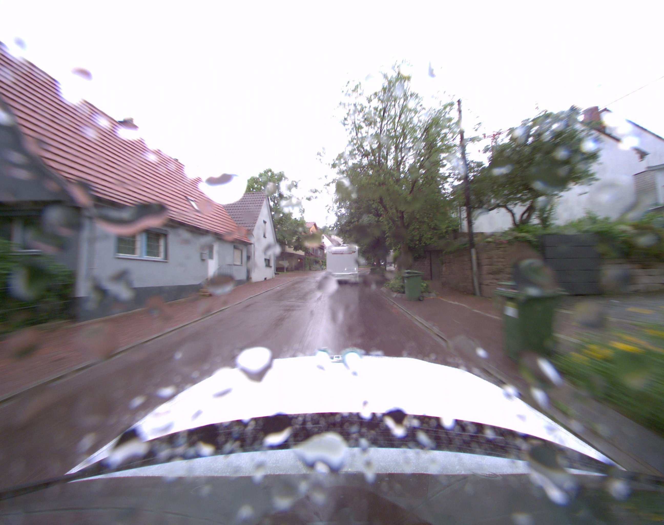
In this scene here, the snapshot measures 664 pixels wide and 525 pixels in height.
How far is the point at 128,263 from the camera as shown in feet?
25.4

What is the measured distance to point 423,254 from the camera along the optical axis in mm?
21110

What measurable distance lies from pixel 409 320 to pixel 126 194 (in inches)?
375

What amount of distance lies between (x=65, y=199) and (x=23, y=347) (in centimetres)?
374

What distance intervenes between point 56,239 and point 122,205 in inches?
66.6

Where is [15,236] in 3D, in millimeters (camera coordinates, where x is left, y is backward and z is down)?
(8519, -6587, -628)

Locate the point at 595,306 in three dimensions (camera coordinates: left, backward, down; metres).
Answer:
(-7.12, -6.84, 1.25)

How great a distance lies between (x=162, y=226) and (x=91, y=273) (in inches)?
118

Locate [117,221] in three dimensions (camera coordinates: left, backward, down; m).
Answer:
(6.54, -7.43, -1.15)

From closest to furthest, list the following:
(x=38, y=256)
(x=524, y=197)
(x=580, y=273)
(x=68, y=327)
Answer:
(x=68, y=327) → (x=38, y=256) → (x=580, y=273) → (x=524, y=197)

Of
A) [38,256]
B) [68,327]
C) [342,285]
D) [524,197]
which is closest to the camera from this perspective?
[68,327]

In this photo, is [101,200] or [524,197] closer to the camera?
[101,200]

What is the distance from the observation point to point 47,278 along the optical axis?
5978 mm

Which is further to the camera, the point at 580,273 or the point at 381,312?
the point at 580,273

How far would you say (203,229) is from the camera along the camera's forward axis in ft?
36.8

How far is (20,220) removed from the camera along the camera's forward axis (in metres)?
6.71

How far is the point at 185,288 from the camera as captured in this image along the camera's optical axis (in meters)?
10.4

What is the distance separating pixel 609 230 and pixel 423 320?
884 cm

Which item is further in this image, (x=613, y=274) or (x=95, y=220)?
(x=613, y=274)

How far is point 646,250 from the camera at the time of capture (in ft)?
29.2

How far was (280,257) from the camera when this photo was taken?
3926cm

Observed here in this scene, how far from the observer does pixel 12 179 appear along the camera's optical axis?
641cm

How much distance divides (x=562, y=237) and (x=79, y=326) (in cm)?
1517
